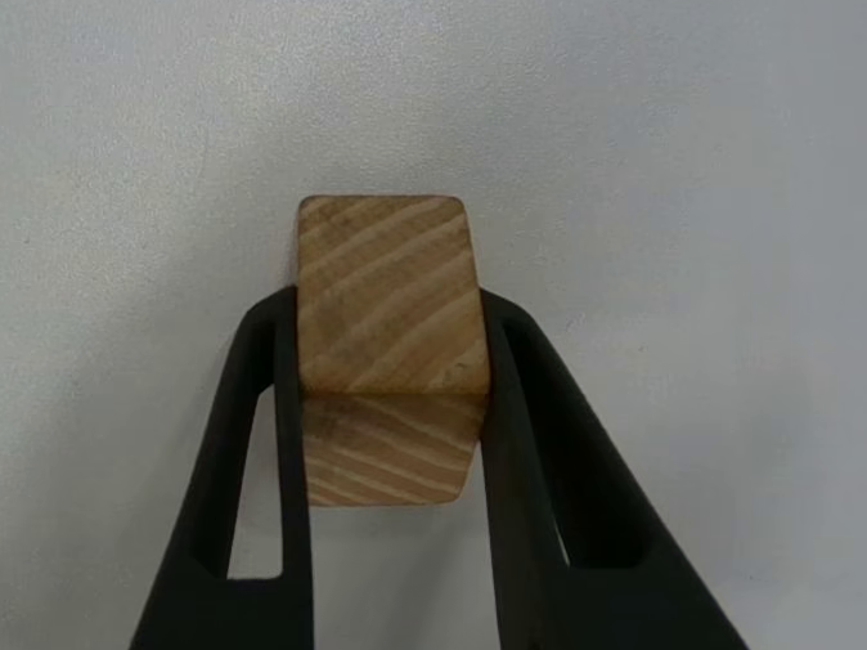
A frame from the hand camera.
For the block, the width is 0.023 m.
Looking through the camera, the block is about 0.105 m away.
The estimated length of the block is 0.044 m.
